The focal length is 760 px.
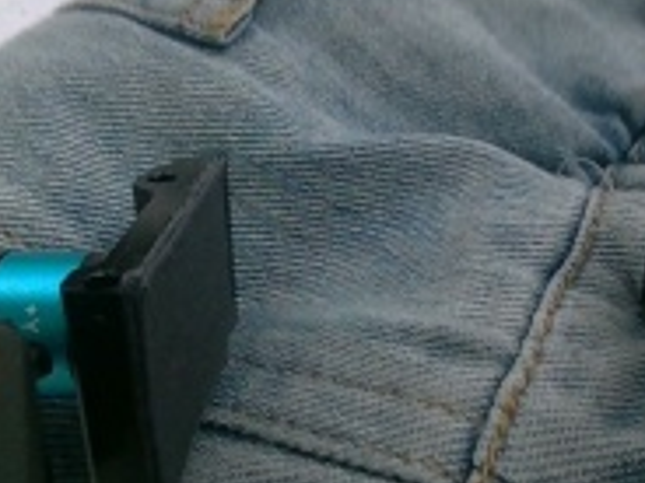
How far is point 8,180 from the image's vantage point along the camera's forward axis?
9.2cm

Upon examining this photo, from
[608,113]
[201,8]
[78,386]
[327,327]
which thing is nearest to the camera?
[78,386]

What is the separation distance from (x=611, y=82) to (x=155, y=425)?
12.3 centimetres

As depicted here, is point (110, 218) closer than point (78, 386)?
No

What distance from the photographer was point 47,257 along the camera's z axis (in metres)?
0.076

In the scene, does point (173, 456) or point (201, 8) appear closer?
point (173, 456)

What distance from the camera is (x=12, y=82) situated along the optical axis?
0.327 feet

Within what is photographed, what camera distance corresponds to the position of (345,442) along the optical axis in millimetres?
81

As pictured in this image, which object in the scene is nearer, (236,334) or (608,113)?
(236,334)

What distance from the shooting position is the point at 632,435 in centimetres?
8.1

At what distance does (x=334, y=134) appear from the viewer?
0.110 m

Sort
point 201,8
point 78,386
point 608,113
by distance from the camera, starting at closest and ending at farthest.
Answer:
point 78,386, point 201,8, point 608,113

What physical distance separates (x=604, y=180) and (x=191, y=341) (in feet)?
0.267

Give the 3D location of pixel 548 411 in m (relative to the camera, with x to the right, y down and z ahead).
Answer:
(0.025, 0.019, 0.083)

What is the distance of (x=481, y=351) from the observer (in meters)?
0.088

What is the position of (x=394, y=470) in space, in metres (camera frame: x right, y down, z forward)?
(0.008, 0.024, 0.080)

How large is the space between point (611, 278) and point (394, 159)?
0.033m

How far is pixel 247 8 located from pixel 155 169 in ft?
0.137

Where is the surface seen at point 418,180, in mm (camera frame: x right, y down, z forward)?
(14, -9, 107)

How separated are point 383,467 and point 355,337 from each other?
0.016 metres

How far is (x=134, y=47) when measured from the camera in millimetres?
107

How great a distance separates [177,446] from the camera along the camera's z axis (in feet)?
0.243

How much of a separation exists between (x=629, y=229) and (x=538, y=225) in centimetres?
1.3
